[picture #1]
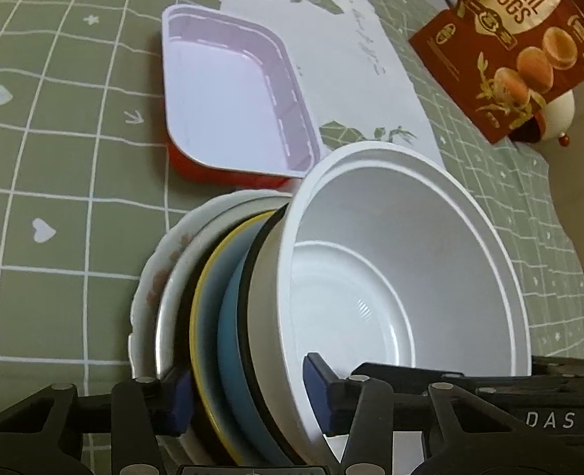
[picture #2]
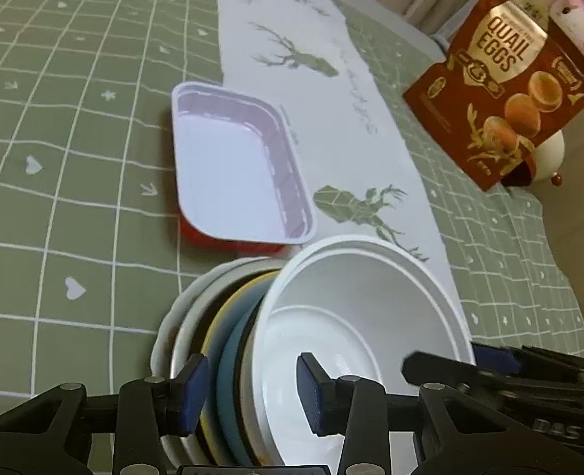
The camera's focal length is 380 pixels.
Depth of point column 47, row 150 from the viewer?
255 mm

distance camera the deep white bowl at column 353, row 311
207 mm

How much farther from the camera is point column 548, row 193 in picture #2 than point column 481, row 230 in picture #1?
644 mm

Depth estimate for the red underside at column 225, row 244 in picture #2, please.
286 mm

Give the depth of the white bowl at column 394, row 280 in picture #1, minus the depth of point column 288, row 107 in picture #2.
-264 mm

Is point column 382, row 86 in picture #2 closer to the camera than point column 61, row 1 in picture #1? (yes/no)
no

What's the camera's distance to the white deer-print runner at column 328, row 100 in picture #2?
523 mm

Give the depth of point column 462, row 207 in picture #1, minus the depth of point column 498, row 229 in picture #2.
-458 mm

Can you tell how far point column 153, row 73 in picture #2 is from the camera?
363 mm

